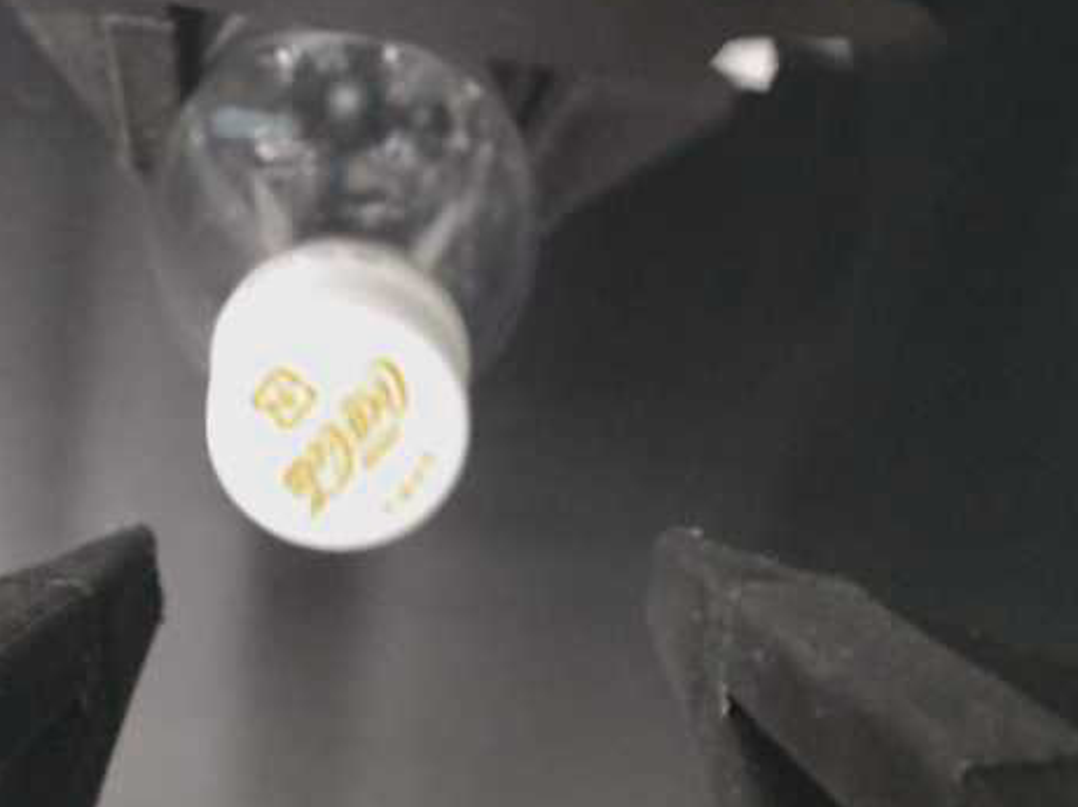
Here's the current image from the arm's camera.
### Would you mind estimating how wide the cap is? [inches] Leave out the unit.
1.2

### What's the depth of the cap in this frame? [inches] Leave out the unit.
6.8

